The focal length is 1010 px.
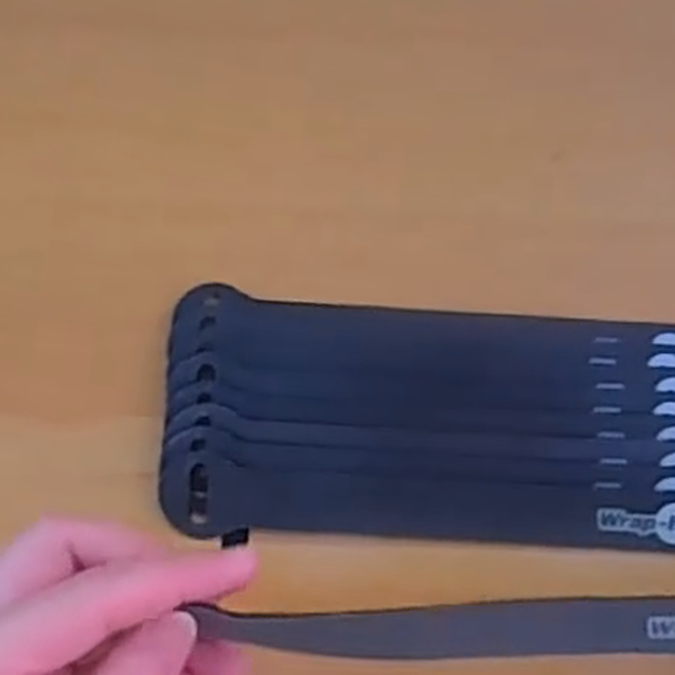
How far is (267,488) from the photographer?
320mm

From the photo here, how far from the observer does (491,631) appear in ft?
0.947

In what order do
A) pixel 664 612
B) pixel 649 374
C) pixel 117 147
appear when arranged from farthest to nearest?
1. pixel 117 147
2. pixel 649 374
3. pixel 664 612

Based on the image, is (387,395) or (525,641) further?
(387,395)

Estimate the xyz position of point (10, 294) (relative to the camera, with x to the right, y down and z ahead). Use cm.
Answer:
(-11.0, -1.5, 34.8)

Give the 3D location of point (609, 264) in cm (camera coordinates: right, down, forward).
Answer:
(9.0, -2.4, 33.1)

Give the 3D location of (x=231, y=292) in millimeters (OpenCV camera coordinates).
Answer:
(-35, -15, 335)

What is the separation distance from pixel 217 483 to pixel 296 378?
41 millimetres

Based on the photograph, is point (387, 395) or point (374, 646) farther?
point (387, 395)

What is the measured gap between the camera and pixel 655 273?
1.078 ft

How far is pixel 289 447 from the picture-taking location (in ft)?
1.055

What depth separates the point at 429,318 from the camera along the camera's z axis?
334 mm

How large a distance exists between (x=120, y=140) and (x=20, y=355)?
0.080 metres

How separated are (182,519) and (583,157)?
17.9cm

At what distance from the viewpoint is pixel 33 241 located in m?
0.349

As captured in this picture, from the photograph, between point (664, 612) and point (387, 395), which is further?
point (387, 395)

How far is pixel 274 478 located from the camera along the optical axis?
0.320 meters

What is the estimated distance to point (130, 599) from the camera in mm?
255

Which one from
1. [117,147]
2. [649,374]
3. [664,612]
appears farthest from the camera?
[117,147]

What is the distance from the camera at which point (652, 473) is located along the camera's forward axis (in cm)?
31.2

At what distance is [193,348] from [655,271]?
0.153m

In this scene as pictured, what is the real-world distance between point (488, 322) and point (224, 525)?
10.6 cm

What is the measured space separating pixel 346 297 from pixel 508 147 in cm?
7.8
